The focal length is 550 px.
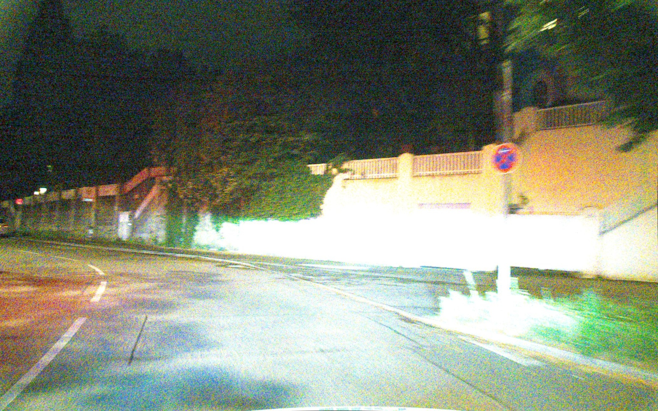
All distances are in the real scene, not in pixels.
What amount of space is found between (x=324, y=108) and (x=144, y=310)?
15920mm

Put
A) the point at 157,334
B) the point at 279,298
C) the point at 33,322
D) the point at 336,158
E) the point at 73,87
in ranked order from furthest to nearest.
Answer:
the point at 73,87 → the point at 336,158 → the point at 279,298 → the point at 33,322 → the point at 157,334

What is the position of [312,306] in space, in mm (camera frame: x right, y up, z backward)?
(-377, -1731, -9611)

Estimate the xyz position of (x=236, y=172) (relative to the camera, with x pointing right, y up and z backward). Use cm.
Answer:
(-421, 122, -2374)

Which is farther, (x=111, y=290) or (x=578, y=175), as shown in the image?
(x=578, y=175)

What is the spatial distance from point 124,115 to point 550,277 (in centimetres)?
2880

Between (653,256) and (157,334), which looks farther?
(653,256)

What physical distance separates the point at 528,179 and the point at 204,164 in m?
15.3

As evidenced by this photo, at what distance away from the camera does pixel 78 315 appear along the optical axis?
318 inches

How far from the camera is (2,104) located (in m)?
71.9

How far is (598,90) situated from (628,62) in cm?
79

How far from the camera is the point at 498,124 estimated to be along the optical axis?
65.6ft

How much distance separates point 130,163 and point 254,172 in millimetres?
16139

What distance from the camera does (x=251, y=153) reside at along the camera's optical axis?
78.4 feet

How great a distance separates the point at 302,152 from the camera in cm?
2397

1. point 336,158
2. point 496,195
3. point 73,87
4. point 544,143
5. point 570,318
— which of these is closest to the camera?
point 570,318

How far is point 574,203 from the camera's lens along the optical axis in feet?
57.5

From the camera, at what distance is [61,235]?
41.7 m

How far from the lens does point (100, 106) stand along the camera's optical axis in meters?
37.5

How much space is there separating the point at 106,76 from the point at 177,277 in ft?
95.2

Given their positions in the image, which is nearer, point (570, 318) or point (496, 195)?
point (570, 318)

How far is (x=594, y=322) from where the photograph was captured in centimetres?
595

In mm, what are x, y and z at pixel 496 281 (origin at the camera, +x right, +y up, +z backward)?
(4363, -2024, -14874)
